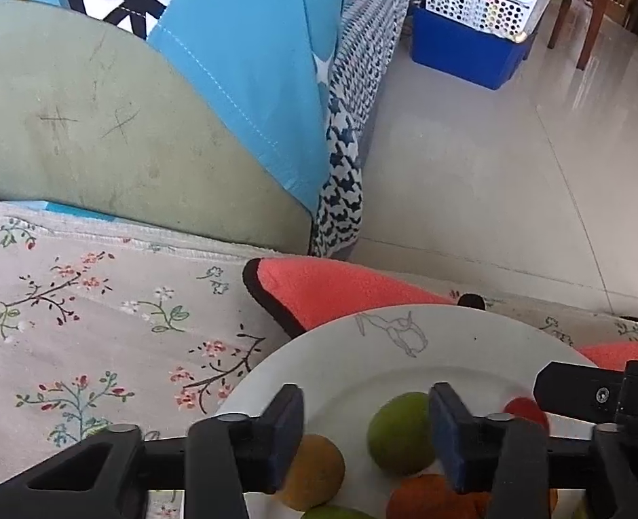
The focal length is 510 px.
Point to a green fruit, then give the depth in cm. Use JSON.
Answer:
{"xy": [398, 432], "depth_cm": 19.2}

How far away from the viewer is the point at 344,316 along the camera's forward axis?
0.783ft

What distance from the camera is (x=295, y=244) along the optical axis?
1.121ft

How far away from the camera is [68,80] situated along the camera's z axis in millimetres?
266

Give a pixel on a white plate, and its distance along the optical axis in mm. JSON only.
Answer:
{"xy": [370, 348], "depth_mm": 221}

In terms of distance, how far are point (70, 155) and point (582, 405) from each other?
1.036 feet

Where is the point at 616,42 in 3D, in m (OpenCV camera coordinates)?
(2.038, -1.552, 2.872)

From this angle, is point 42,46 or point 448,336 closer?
point 448,336

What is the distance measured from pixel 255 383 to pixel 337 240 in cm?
30.1

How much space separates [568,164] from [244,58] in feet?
3.876

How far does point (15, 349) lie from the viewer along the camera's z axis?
228 millimetres

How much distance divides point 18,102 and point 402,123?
1.047 m

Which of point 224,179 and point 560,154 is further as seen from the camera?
point 560,154

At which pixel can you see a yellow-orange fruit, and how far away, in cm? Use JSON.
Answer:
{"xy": [311, 469], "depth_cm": 16.8}

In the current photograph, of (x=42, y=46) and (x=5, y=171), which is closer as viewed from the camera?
(x=42, y=46)

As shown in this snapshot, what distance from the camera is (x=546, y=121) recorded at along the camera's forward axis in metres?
1.392

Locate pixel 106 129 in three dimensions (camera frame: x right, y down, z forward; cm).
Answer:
(-13.1, -7.9, 28.5)

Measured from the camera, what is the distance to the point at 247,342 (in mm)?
252

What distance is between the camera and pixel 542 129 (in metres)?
1.343

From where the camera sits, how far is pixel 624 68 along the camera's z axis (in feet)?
7.471
